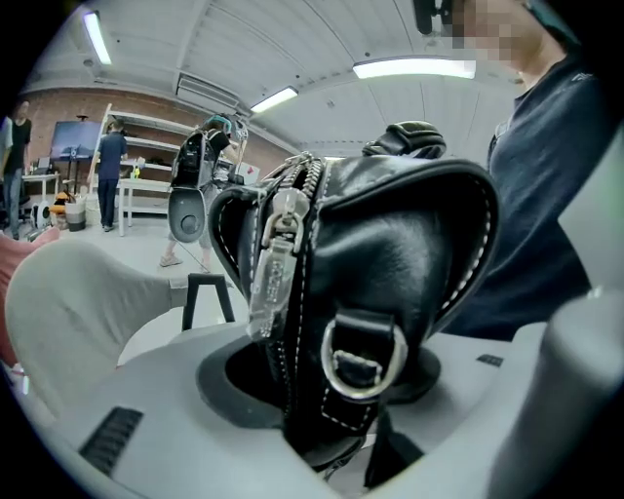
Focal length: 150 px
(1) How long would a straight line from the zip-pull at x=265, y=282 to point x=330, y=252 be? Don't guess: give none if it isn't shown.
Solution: Straight line: 0.04 m.
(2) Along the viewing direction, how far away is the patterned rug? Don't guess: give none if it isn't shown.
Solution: none
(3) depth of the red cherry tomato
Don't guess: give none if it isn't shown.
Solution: none
